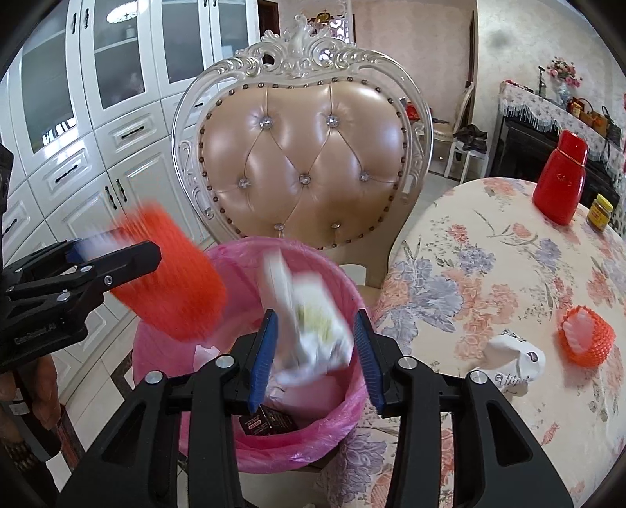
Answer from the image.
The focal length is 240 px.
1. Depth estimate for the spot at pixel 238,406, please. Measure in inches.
2.5 inches
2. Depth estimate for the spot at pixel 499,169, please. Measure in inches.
63.3 inches
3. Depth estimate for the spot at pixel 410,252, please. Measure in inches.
12.6 inches
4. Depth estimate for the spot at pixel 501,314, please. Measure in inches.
9.1 inches
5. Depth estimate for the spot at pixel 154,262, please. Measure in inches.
4.8 inches
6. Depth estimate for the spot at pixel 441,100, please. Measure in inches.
106.8 inches
